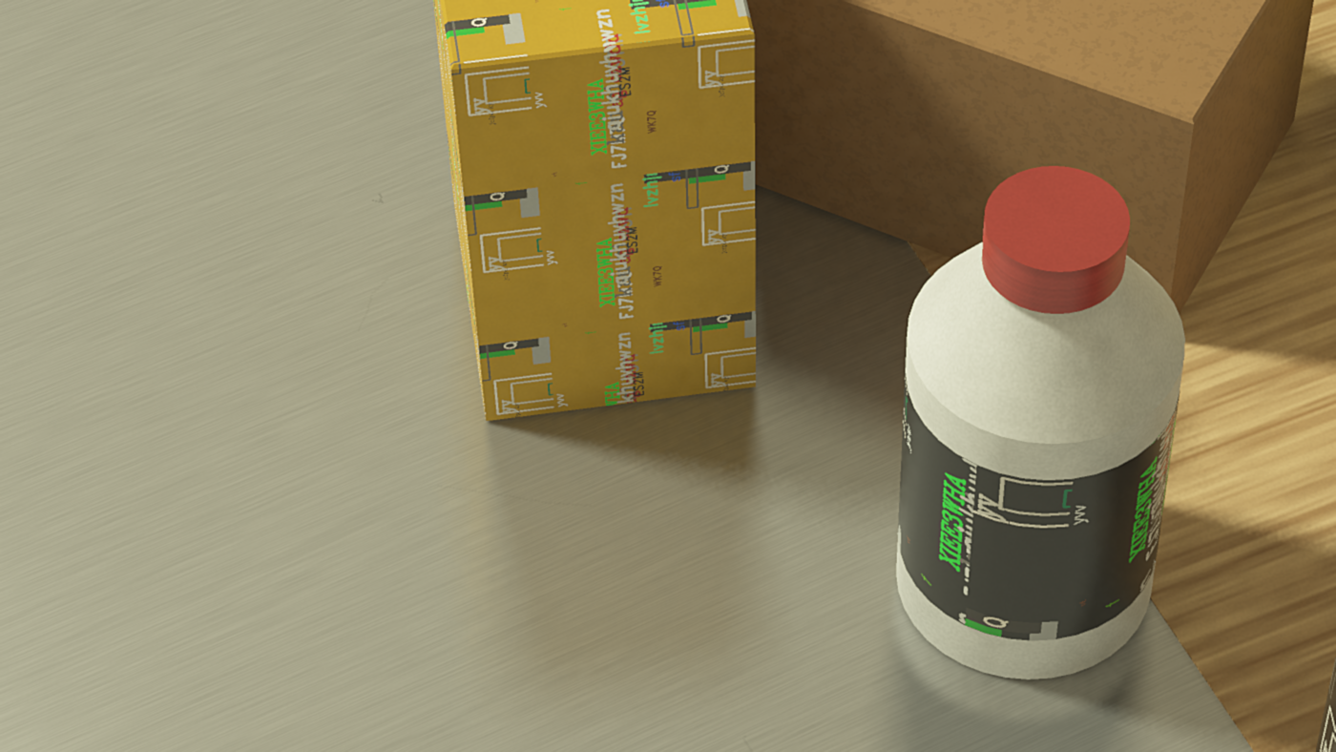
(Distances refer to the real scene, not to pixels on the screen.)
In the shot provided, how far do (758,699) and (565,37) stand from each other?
15.7 cm

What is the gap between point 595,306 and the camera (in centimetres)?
80.6

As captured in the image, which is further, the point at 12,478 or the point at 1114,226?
the point at 12,478

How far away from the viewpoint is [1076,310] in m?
0.704

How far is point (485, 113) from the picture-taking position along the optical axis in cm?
75.2

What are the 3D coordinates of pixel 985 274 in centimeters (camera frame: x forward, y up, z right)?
(71.2, 2.1, 6.6)

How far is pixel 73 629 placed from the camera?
2.605 ft

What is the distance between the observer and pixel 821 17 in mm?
823

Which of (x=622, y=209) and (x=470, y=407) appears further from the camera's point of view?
(x=470, y=407)

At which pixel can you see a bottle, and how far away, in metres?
(1037, 434), 0.713 metres

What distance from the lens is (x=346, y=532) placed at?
81.1 centimetres

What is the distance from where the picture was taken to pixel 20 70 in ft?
3.005

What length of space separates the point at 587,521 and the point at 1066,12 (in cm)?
16.6

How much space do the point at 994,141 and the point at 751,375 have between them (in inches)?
3.23

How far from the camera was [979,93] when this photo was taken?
2.671 feet

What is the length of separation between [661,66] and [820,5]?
0.084 m

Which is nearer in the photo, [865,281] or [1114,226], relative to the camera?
[1114,226]

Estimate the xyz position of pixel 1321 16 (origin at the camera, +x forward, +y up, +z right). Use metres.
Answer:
(0.917, 0.097, 0.176)
